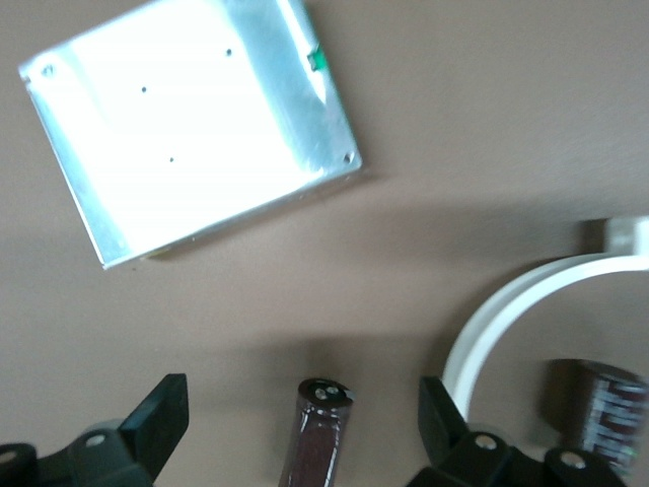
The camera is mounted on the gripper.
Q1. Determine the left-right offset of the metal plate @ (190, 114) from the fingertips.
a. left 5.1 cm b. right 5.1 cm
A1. a

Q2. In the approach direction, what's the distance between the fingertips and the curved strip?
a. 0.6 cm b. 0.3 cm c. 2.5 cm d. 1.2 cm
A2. c

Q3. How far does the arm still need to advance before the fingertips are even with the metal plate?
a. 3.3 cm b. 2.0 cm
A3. b

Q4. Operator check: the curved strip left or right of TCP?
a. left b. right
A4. b

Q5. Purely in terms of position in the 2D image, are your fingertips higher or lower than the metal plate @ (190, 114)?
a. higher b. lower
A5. b

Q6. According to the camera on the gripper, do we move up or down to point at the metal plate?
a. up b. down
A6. a

